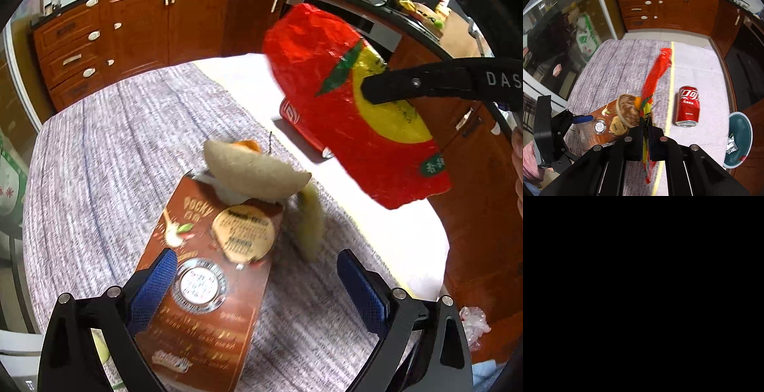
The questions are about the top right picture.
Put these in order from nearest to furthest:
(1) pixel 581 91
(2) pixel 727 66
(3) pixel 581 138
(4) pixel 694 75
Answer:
(3) pixel 581 138 < (4) pixel 694 75 < (1) pixel 581 91 < (2) pixel 727 66

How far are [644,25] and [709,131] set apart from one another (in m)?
1.416

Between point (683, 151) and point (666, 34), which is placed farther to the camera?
point (666, 34)

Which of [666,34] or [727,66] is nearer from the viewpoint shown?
[727,66]

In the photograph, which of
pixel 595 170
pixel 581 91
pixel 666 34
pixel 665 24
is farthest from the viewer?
pixel 666 34

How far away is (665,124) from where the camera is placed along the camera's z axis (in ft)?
0.831

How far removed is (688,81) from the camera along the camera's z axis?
0.295 meters

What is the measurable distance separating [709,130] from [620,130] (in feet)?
0.813

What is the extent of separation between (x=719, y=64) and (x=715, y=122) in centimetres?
25.2

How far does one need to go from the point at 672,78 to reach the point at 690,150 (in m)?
0.271

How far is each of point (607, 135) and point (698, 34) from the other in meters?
1.546

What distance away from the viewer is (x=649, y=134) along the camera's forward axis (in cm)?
8.9

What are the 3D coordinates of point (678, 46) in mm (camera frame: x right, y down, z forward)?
(148, -222, 366)

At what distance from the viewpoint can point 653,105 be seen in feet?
0.917

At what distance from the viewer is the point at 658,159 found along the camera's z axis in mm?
66

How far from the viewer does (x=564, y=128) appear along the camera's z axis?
15.1 centimetres

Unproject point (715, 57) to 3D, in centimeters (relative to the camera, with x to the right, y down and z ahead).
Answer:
(31.3, -17.6, 32.5)

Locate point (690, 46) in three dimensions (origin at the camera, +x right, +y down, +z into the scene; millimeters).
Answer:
(208, -229, 361)

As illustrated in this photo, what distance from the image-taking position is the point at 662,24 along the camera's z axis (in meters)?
1.044

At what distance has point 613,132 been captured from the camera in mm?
239

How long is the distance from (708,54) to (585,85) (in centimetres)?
53.1

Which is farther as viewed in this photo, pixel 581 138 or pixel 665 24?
pixel 665 24

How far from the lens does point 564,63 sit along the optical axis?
58.1 cm
